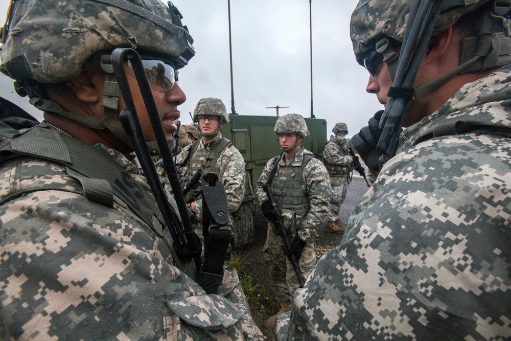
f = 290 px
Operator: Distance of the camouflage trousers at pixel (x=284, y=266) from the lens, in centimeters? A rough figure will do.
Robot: ~232 centimeters
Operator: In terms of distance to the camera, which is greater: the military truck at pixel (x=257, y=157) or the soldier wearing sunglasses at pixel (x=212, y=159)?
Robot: the military truck
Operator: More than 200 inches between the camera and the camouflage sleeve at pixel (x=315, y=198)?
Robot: no
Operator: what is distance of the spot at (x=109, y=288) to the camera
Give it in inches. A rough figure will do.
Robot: ~29 inches
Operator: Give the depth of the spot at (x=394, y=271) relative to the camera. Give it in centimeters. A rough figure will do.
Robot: ~78 centimeters
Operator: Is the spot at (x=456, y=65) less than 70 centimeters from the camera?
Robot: no
